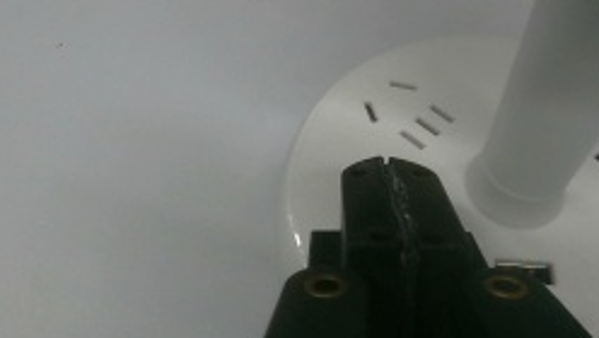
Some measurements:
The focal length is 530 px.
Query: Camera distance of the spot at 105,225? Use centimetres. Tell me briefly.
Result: Depth: 16.2 centimetres.
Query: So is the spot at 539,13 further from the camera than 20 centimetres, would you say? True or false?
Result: False
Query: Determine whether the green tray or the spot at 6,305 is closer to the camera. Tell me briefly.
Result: I can't tell, because I don't see any green tray.
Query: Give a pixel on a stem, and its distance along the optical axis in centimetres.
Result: 595,32, 7.9 centimetres
